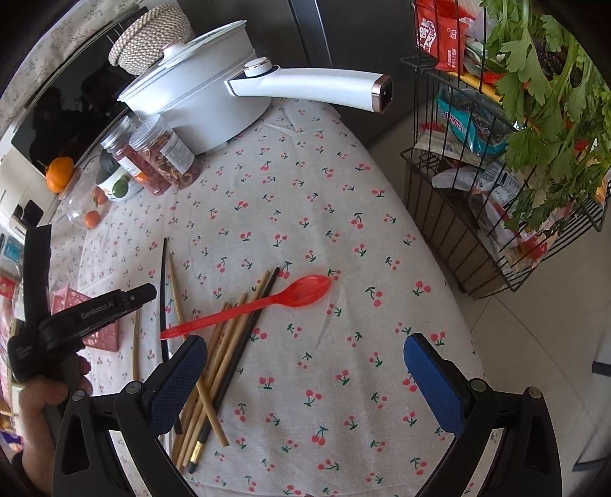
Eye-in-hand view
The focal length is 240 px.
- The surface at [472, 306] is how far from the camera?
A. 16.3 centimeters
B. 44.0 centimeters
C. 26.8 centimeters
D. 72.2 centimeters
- B
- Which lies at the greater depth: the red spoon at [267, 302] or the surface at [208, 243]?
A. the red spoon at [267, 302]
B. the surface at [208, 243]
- B
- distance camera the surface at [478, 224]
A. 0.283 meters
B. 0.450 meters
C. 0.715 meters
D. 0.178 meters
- A
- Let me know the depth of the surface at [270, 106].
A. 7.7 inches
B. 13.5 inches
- B
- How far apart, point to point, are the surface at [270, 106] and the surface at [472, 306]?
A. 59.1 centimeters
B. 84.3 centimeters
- A
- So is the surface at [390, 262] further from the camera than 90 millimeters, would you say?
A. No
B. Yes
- B
